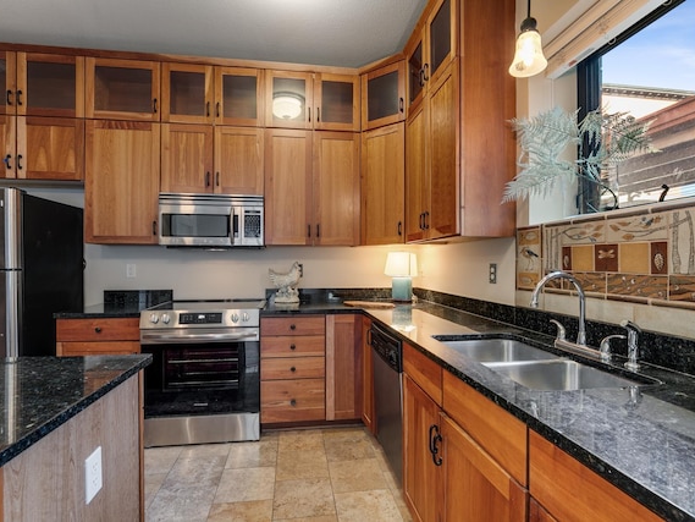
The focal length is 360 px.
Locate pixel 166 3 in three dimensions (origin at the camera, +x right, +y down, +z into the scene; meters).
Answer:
(-1.10, -1.57, 2.15)

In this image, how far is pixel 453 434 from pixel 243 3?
99.5 inches

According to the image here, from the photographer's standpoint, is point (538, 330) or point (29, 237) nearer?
point (538, 330)

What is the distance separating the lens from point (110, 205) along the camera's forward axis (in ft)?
8.11

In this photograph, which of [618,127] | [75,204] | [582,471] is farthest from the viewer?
[75,204]

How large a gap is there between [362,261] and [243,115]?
1479 millimetres

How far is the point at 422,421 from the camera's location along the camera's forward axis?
1.48 meters

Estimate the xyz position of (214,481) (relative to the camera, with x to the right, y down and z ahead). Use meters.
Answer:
(-0.73, 1.20, 1.94)

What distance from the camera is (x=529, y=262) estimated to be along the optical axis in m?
1.76

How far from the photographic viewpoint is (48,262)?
2.30 meters

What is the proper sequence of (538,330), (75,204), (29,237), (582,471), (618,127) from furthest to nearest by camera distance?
1. (75,204)
2. (29,237)
3. (538,330)
4. (618,127)
5. (582,471)

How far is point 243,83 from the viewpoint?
2637mm

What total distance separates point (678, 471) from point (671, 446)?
3.9 inches

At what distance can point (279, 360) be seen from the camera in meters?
2.44

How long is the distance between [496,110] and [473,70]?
0.22m

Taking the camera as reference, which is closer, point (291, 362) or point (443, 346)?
point (443, 346)

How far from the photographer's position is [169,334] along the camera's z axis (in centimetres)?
227

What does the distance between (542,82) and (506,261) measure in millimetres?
872

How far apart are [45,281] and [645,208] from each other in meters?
3.16

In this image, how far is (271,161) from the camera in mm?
2660

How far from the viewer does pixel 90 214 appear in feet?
8.01

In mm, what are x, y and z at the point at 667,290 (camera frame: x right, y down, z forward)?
(989, 91, 1152)

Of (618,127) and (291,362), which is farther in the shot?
(291,362)
